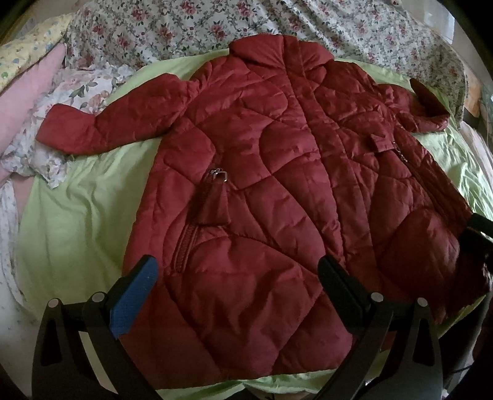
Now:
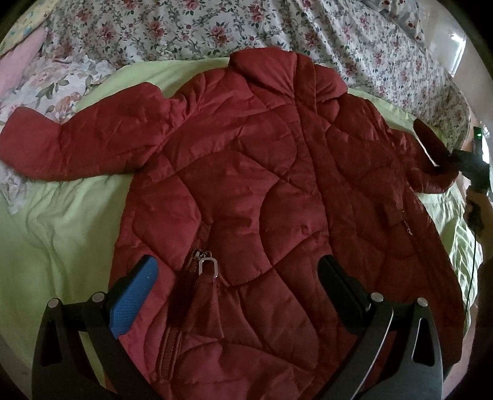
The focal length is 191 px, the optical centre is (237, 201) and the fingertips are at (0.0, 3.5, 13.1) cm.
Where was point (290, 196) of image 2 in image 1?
[282, 130]
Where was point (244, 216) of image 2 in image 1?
[246, 143]
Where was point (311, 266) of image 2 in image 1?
[304, 174]
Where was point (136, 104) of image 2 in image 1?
[161, 88]
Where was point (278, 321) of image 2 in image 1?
[278, 214]
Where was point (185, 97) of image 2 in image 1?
[197, 79]
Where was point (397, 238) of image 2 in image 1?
[390, 163]
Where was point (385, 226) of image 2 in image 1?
[374, 152]
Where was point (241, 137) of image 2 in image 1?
[241, 97]
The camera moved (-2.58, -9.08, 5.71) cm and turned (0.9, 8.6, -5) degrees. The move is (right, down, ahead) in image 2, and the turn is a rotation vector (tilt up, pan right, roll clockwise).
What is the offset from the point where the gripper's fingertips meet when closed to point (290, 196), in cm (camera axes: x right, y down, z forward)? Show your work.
Same point in image 1: (282, 130)
Lens distortion: too large to triangulate
Depth by eye ~ 21.3 cm
Right of the camera = (x - centre x) * depth / focal length = (290 - 237) * 21.3 / 191 = 5.9 cm
Down from the camera = (y - centre y) * depth / focal length = (196 - 201) * 21.3 / 191 = -0.6 cm
From the fingertips = (right, down, depth) - fingertips = (5.9, -0.6, 21.3) - (0.0, 3.5, 13.1) = (5.9, -4.1, 8.2) cm
If I closed now, would that point be between the fingertips? no
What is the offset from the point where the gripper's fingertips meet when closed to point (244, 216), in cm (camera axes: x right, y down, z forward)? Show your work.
Same point in image 1: (246, 143)
Lens distortion: small
With the camera's turn undone = (246, 143) rotated by (-0.9, -8.6, 5) degrees = (222, 146)
Disparity in y = 146 - 216 = -70 px
Pixels from centre = 146 - 201 = -55 px
Depth = (focal length * move down - pixels from centre * move ahead) / disparity = (191 * (-9.08) - (-55) * 5.71) / (-70) = (-1734.28 - (-314.05)) / (-70) = -1420.23 / (-70) = 20.3 cm
Right of the camera = (x - centre x) * depth / focal length = (244 - 237) * 20.3 / 191 = 0.7 cm
Down from the camera = (y - centre y) * depth / focal length = (216 - 201) * 20.3 / 191 = 1.6 cm
From the fingertips = (right, down, depth) - fingertips = (0.7, 1.6, 20.3) - (0.0, 3.5, 13.1) = (0.7, -1.9, 7.2) cm
If I closed now, would that point be between the fingertips? no
